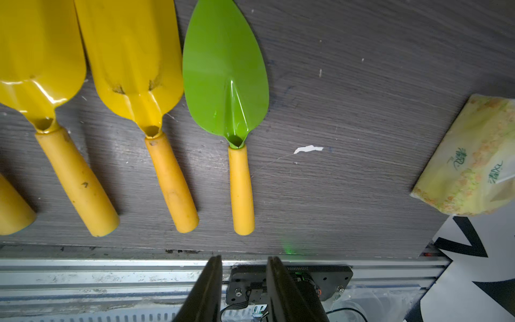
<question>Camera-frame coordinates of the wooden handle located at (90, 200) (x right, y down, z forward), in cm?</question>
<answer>(-13.7, 3.1, 15.5)</answer>
